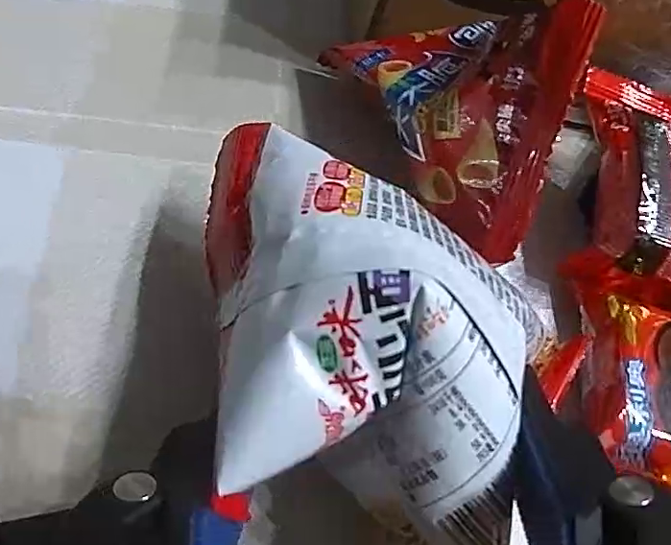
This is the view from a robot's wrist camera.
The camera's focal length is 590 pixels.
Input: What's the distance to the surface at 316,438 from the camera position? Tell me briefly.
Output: The surface at 316,438 sits about 87 millimetres away.
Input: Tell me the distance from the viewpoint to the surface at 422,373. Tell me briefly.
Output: Roughly 91 millimetres from the viewpoint.
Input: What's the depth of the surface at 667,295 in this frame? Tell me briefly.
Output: About 175 millimetres.
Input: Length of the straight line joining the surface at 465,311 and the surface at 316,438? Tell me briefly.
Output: My estimate is 31 millimetres.
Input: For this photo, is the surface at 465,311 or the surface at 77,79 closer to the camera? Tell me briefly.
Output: That's the surface at 465,311.
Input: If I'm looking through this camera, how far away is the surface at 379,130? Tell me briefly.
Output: I'd say 205 millimetres.
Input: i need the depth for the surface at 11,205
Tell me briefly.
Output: 158 millimetres, roughly.
